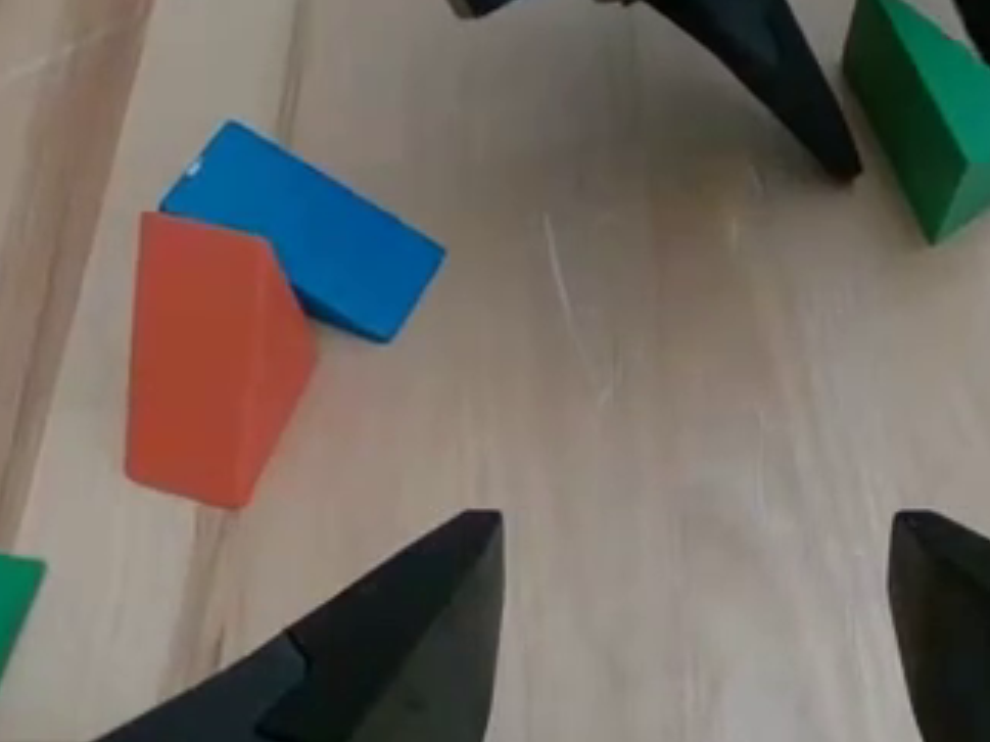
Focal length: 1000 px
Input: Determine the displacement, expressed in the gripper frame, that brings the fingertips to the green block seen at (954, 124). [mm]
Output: Right: 67 mm, up: 30 mm, forward: 131 mm
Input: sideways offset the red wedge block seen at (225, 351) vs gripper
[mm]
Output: Left: 87 mm
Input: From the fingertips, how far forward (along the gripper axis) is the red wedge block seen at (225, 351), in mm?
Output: 94 mm
